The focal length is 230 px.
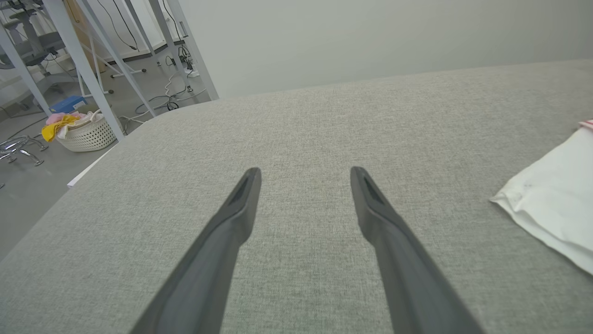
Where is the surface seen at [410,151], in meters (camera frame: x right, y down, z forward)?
(0.100, -0.008, 0.194)

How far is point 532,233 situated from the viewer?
5.00 inches

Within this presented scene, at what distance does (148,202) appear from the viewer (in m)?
0.214

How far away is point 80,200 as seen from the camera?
249 mm

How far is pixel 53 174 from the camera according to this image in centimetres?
102.2

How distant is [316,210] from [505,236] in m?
0.117

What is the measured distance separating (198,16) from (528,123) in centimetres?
62.4

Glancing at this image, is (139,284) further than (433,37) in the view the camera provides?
No

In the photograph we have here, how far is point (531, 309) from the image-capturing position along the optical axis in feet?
0.342

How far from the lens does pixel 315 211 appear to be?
0.552ft

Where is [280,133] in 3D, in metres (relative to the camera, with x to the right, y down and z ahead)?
(-0.017, -0.030, 0.252)

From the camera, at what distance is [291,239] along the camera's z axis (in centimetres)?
15.6

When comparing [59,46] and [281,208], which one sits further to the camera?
[59,46]

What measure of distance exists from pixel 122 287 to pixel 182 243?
49mm

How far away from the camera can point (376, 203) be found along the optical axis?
0.082 m

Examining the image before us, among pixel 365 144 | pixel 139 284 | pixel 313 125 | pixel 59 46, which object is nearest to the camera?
pixel 139 284

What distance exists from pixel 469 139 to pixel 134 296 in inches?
11.33
